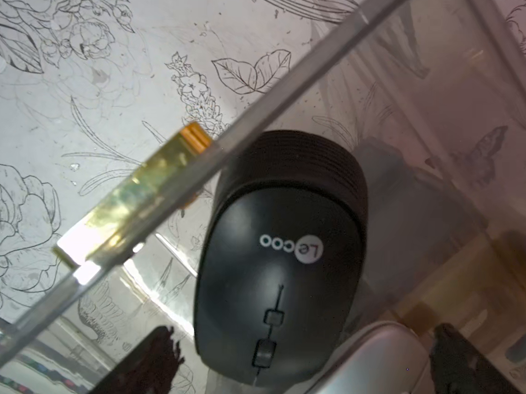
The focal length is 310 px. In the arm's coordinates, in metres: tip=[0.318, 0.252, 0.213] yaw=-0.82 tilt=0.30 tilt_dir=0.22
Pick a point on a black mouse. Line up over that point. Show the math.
Black mouse: at (247, 285)
Where the gripper would land: (271, 178)
Gap right in the image ≈ -0.018 m
Gap up in the image ≈ 0.007 m, ignoring height (the point only appears below the landing spot because of the viewpoint)
Image right, in the arm's axes = (cos(yaw), sin(yaw)) = (cos(-0.82), sin(-0.82)) = (0.682, -0.731)
Image up, in the arm's axes = (-sin(yaw), cos(yaw)) = (0.731, 0.682)
Move = gap right · image right + gap up · image up = -0.018 · (0.682, -0.731) + 0.007 · (0.731, 0.682) = (-0.007, 0.018) m
Target = tip + move = (0.318, 0.252) + (-0.007, 0.018) = (0.311, 0.270) m
Length of the move = √((-0.007)² + 0.018²) = 0.019 m
Lined up to begin with (within 0.02 m)? 0.019 < 0.02, so yes
